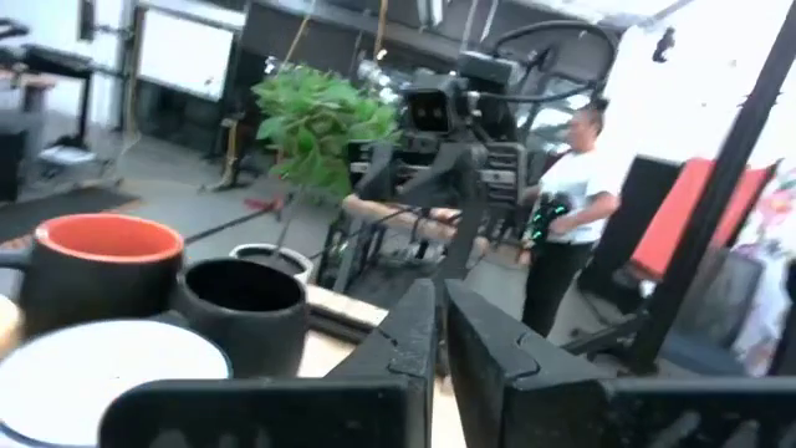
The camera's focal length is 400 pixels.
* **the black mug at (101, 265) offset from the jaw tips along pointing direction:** 5.4 in.
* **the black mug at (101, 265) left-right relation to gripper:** Left.
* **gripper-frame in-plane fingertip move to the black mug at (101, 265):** Left by 8.1 in, then down by 2.2 in.
